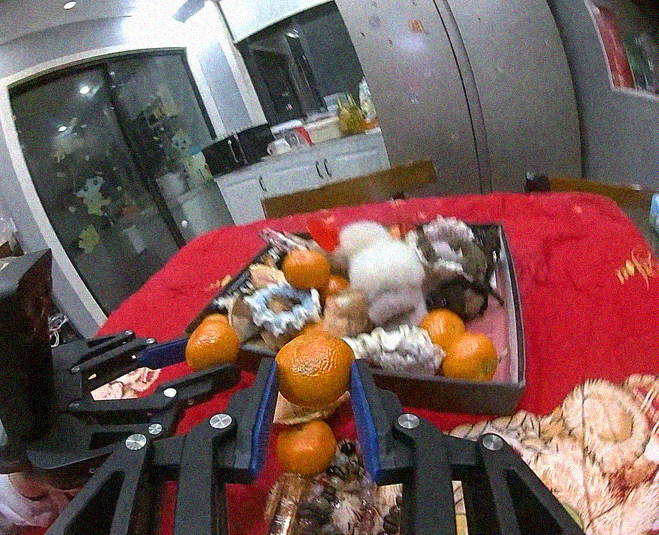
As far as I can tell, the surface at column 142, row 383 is 10.7 in from the camera.
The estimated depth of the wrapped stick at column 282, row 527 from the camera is 4.5 in.
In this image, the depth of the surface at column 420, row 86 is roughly 36.9 in.
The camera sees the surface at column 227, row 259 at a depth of 20.2 in.
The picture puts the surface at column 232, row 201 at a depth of 81.9 in.
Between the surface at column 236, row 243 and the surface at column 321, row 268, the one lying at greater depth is the surface at column 236, row 243.
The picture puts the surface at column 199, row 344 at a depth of 6.3 in.
